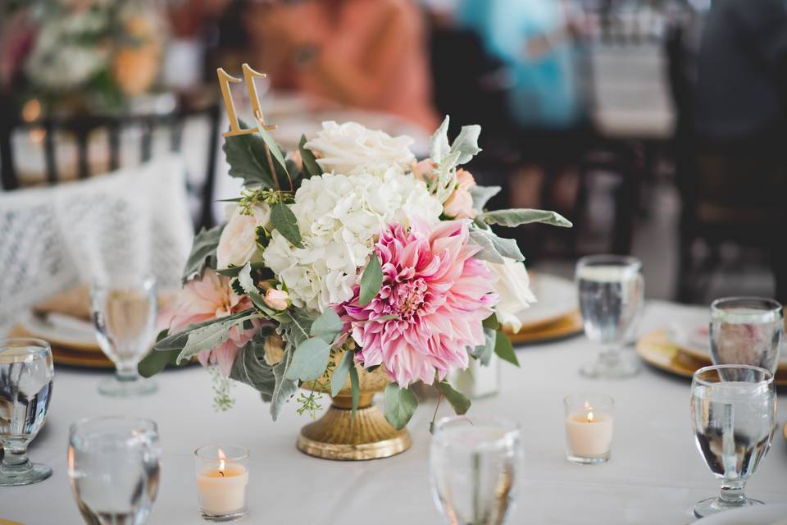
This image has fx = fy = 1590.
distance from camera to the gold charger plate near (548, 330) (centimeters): 201.2
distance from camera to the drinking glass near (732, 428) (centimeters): 140.9
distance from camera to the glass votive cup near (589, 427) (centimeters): 156.5
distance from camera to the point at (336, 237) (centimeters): 148.6
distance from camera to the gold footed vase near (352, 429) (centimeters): 159.9
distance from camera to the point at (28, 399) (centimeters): 151.6
